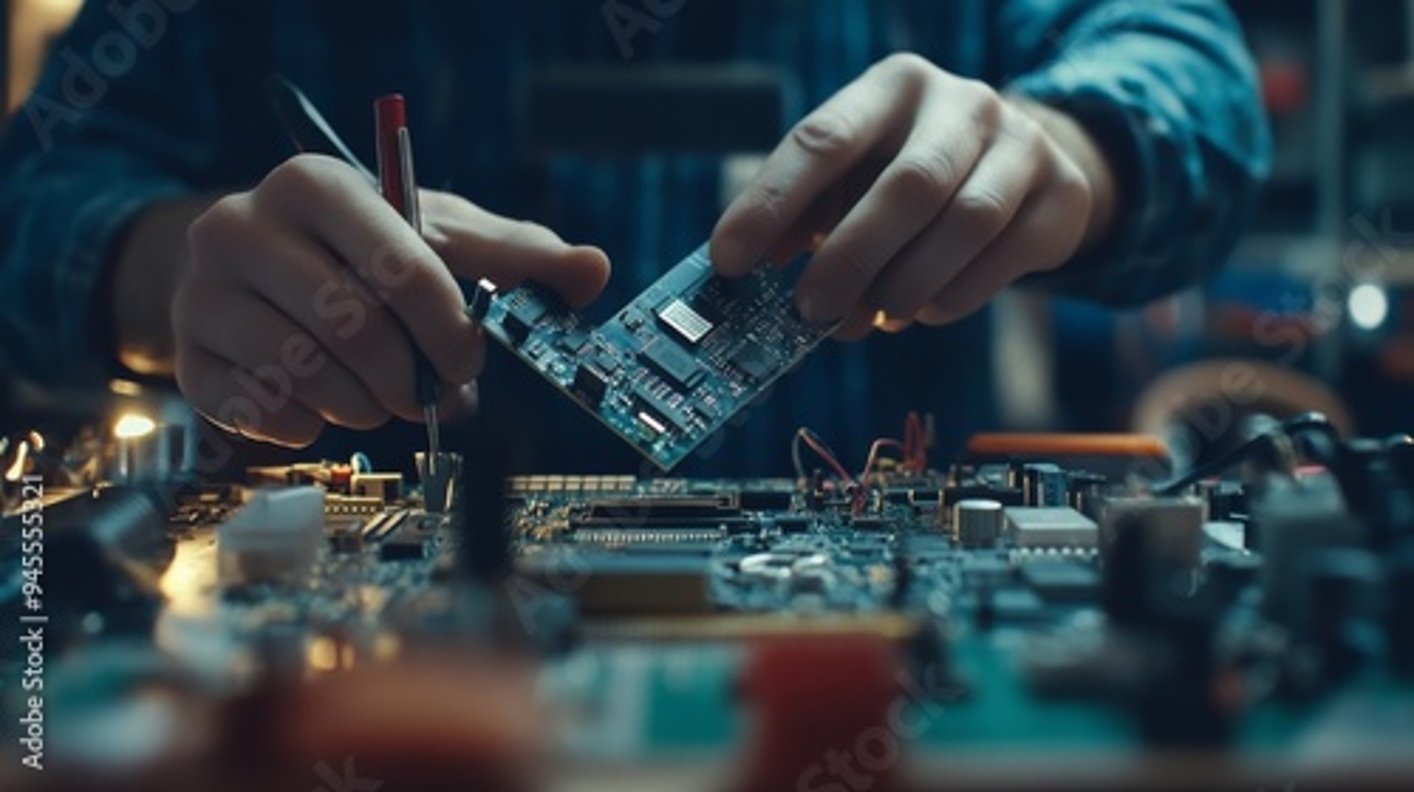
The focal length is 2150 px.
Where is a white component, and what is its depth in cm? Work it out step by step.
Position in the image: (272, 536)
Endpoints: (221, 575), (323, 499)
Size in pixels = sqrt((323 - 221)^2 + (575 - 499)^2) = 127 px
True size: about 3.0 cm
Depth = focal length * true size / size in pixels = 2150 * 3.0 / 127 = 50.8 cm
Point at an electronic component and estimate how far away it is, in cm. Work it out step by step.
Position in the image: (663, 352)
Endpoints: (490, 335), (830, 329)
Size in pixels = sqrt((830 - 490)^2 + (335 - 329)^2) = 340 px
True size: about 9.3 cm
Depth = focal length * true size / size in pixels = 2150 * 9.3 / 340 = 58.8 cm
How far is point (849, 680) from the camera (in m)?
0.418
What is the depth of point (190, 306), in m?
0.650
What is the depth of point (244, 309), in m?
0.639
